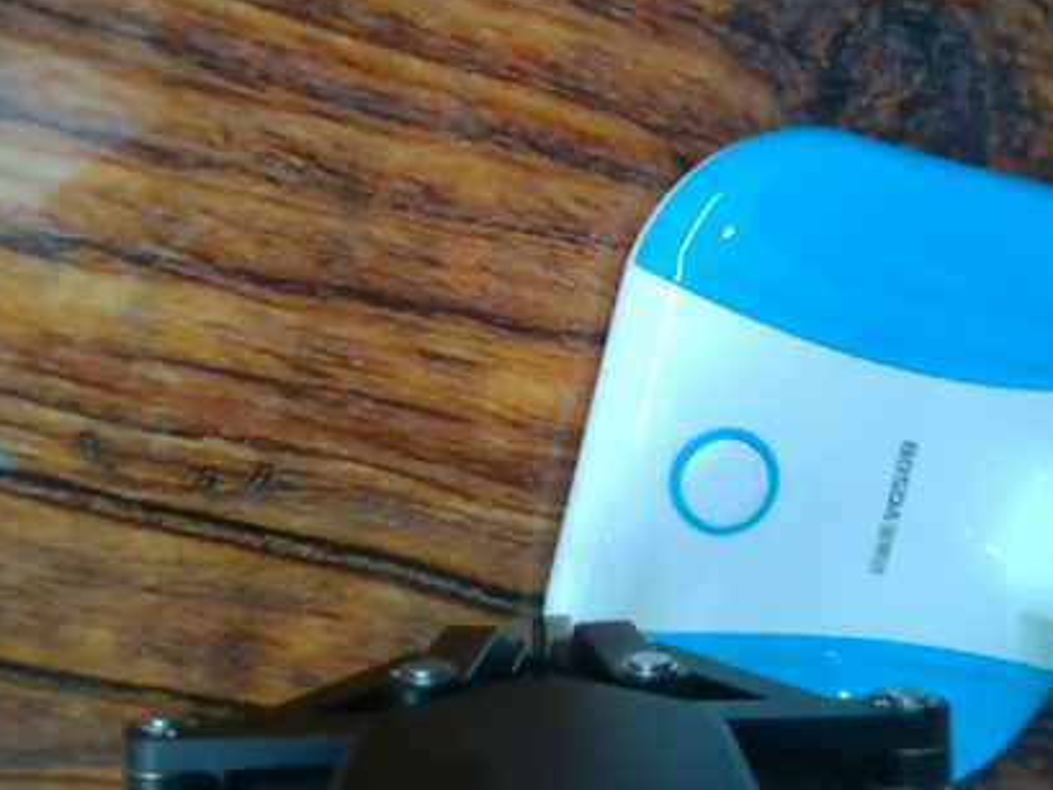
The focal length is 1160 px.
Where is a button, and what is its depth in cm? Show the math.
Position in the image: (722, 477)
Opposite edges: (670, 482), (776, 482)
Apparent span = 776 - 670 = 106 px
Real span: about 2.5 cm
Depth = focal length * real span / apparent span = 1160 * 2.5 / 106 = 27.4 cm
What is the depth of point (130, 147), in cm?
25.0
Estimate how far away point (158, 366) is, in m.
0.261
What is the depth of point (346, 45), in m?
0.259
